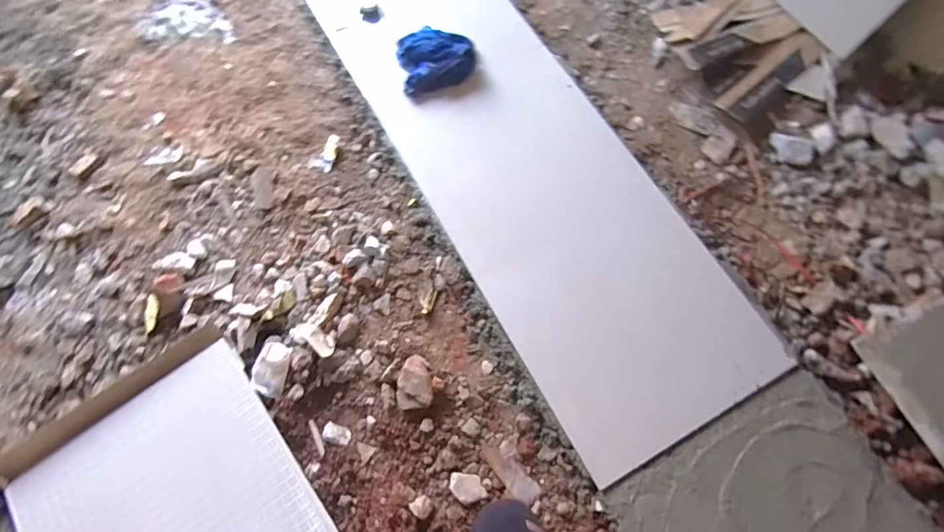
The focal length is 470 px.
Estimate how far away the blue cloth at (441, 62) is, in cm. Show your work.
Edge pixels: (397, 59), (476, 59)
Physical span ≈ 25.2 cm
Apparent span = 476 − 397 = 79 px
Distance from the camera = focal length × physical span ÷ apparent span = 470 × 25.2 ÷ 79 = 149.9 cm
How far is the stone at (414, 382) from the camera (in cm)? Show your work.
Edge pixels: (414, 354), (414, 409)
Physical span ≈ 14.1 cm
Apparent span = 409 − 354 = 55 px
Distance from the camera = focal length × physical span ÷ apparent span = 470 × 14.1 ÷ 55 = 120.5 cm
